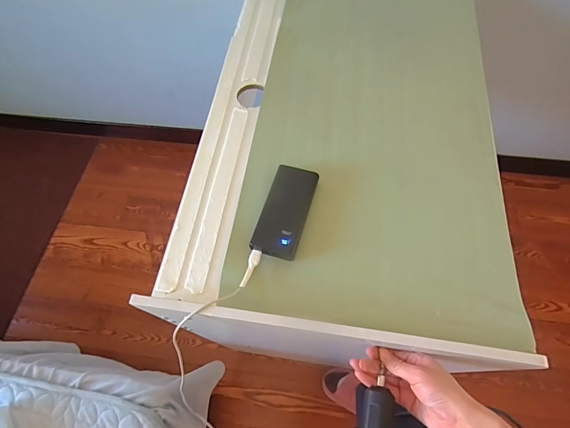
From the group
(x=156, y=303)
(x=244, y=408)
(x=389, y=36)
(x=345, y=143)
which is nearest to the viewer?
(x=156, y=303)

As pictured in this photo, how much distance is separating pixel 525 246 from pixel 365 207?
3.418 feet

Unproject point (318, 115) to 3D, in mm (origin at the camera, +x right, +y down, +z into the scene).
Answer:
(61, -176, 610)

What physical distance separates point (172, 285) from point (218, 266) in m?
0.069

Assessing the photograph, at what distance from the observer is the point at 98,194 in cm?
142.3

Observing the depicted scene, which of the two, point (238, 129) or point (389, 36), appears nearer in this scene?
point (238, 129)

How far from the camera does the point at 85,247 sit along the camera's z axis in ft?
4.320

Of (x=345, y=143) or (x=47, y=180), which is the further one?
(x=47, y=180)

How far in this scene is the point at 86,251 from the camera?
131.3 centimetres

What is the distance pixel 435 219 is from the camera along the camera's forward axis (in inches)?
20.31

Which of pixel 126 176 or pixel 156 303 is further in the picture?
pixel 126 176

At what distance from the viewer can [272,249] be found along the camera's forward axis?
484 millimetres

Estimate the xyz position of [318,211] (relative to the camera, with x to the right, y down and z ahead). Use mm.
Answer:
(52, -4, 530)

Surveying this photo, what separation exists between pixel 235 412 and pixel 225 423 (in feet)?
0.136

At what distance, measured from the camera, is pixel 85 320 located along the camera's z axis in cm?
118.9

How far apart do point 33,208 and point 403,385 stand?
156.7cm

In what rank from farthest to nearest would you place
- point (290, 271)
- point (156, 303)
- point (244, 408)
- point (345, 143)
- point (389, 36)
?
point (244, 408) → point (389, 36) → point (345, 143) → point (290, 271) → point (156, 303)

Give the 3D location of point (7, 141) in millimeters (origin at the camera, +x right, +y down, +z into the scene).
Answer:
(-1291, -338, 1590)

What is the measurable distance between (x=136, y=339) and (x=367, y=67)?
3.582 ft

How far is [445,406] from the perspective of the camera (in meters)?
0.364

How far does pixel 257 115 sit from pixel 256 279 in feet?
0.979

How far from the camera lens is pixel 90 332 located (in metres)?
1.163

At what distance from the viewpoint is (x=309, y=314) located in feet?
1.534
